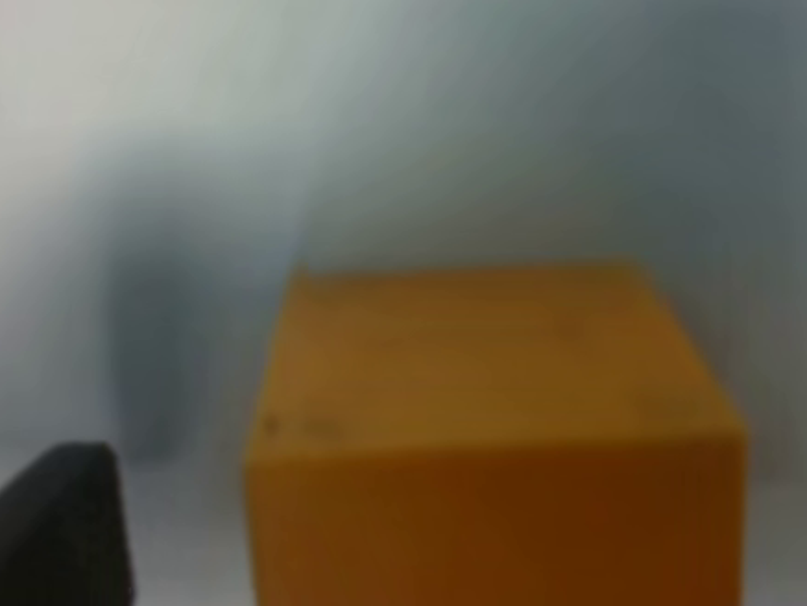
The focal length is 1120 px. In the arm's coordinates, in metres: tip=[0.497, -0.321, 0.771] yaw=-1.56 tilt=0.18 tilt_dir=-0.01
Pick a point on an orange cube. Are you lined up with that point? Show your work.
Orange cube: pixel (495, 427)
Where the gripper would land: (453, 485)
Gap right in the picture ~ 0.001 m
Gap up in the picture ~ 0.018 m
Picture right, in the arm's axes = (cos(yaw), sin(yaw)) = (cos(-1.56), sin(-1.56)) = (0.011, -1.000)
Picture up, in the arm's axes = (-sin(yaw), cos(yaw)) = (1.000, 0.011)
Move = gap right * picture right + gap up * picture up = 0.001 * (0.011, -1.000) + 0.018 * (1.000, 0.011) = (0.018, -0.001) m
Goal = tip + move = (0.497, -0.321) + (0.018, -0.001) = (0.515, -0.322) m
Length of the move = sqrt(0.018**2 + (-0.001)**2) = 0.018 m
Lined up (within 0.02 m)? 0.018 < 0.02, so yes
